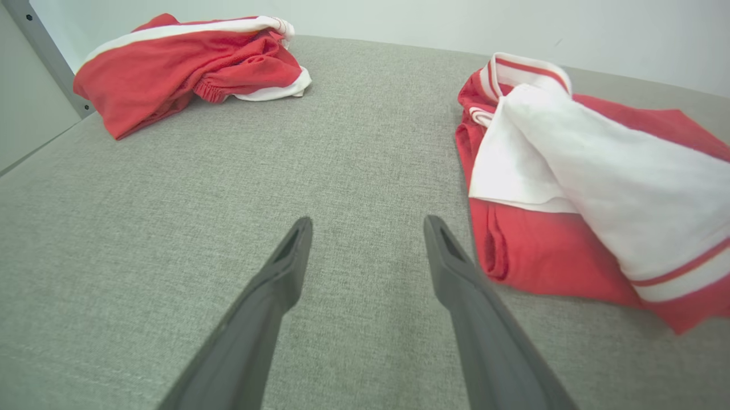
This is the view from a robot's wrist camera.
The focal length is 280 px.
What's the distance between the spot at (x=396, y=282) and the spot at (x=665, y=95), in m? Straight line: 0.414 m.
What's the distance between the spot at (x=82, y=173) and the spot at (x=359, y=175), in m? Straight line: 0.203 m.
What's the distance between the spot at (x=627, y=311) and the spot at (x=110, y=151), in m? Straight line: 0.363 m.
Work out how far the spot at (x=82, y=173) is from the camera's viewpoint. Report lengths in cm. 19.2 cm.
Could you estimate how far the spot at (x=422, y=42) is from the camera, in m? Looks like 0.547 m.
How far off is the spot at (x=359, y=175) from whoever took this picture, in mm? It's 190 mm away.
